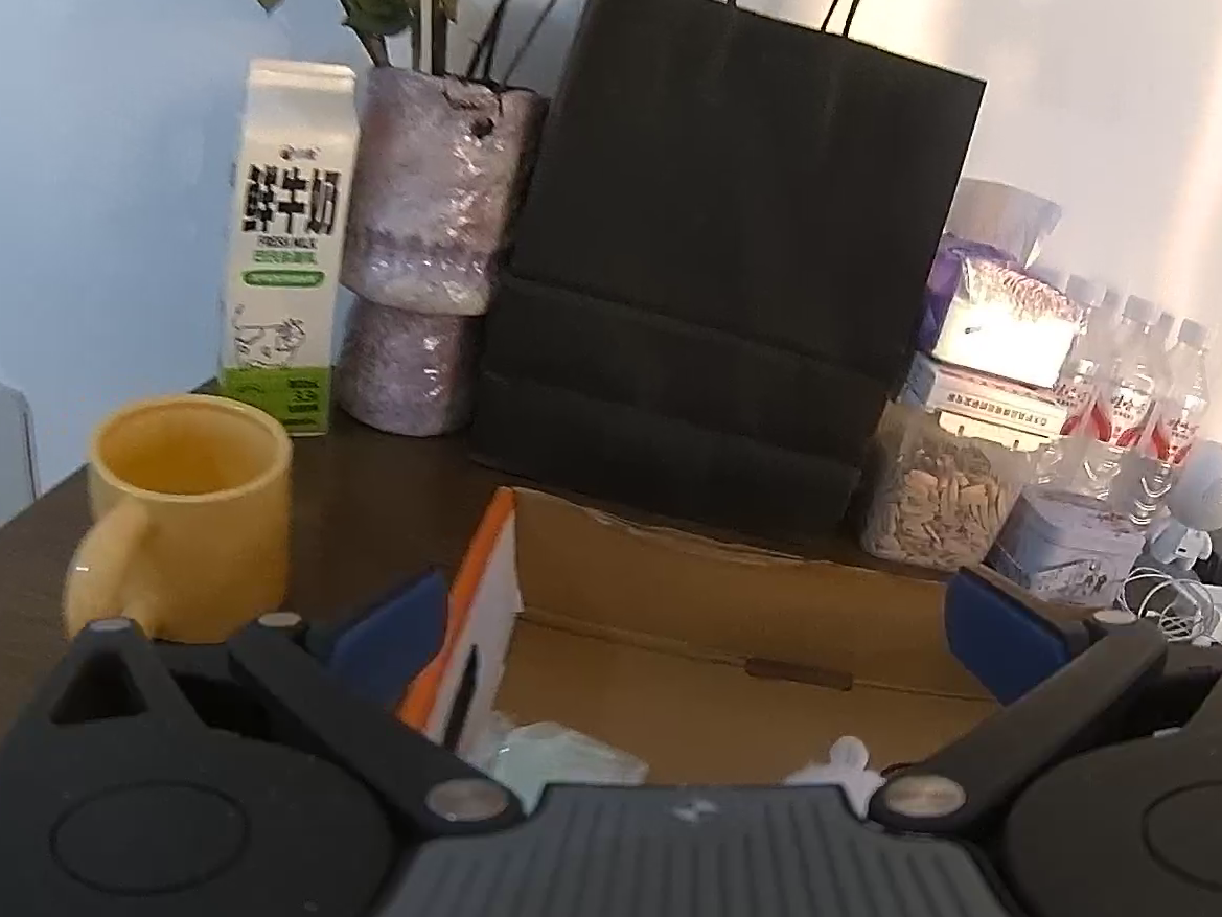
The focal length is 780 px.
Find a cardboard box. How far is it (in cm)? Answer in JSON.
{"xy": [717, 661], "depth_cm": 37.7}
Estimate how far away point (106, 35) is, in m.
0.514
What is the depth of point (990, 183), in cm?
52.3
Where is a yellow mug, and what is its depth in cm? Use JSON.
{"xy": [189, 477], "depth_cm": 31.8}
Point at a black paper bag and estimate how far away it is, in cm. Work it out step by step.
Position in the image: (746, 180)
Edges: (540, 148), (930, 258)
Apparent size = √((930 − 540)² + (258 − 148)²) = 405 px
Real size ≈ 25.0 cm
Distance = focal length × real size ÷ apparent size = 780 × 25.0 ÷ 405 = 48.1 cm
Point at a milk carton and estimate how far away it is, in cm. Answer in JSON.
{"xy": [294, 170], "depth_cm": 40.1}
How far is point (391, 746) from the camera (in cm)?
6.5
